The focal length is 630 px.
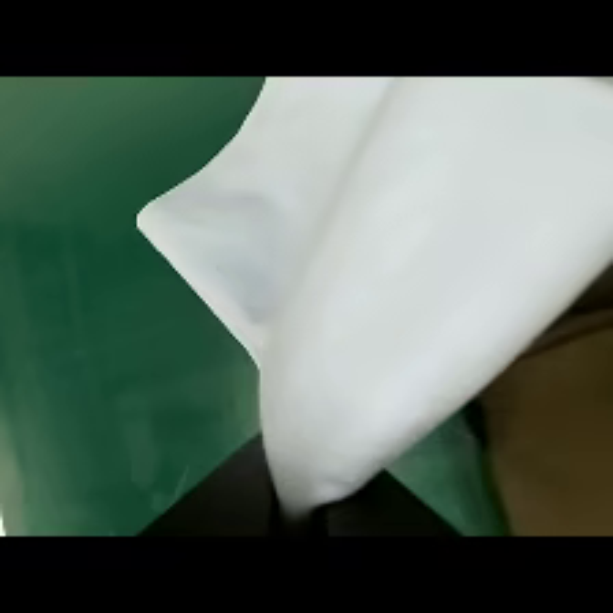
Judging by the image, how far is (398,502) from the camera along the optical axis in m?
0.12

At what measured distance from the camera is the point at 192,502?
0.378 ft
